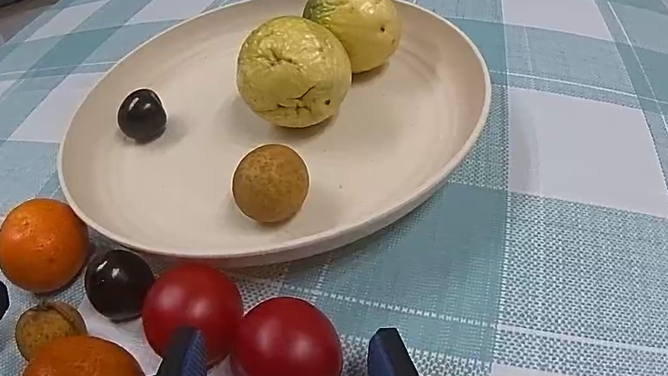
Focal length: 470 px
Moving sideways at a steady speed, the dark plum would exit the picture quickest by heading which way, left or right?
left
If the image were displayed upside down on a monitor, which of the dark plum or the red tomato at <289, 349> would a viewer see further down the screen?
the dark plum
Which half of the photo should I crop off to keep the dark plum, right or left?
right
Which fits the blank to make this false, farther from or closer to: 'the dark plum is ___ the camera than the red tomato at <289, 349>'?
closer to
Which of the red tomato at <289, 349> or the dark plum could a straight wire from the camera reach only using the longer length?
the dark plum
Turn the image a quarter turn counterclockwise. Which of the dark plum or the brown longan would then be further right?
the brown longan
